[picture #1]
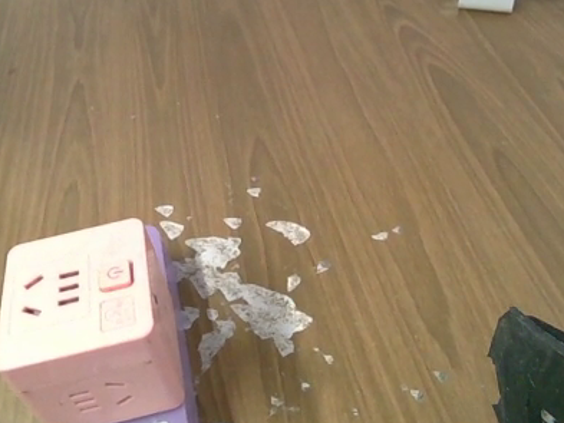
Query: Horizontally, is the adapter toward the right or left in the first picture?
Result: left
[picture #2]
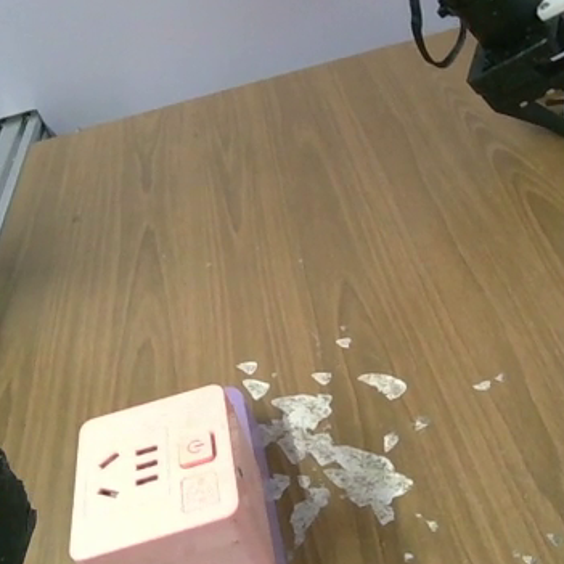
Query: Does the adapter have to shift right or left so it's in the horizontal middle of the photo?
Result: right
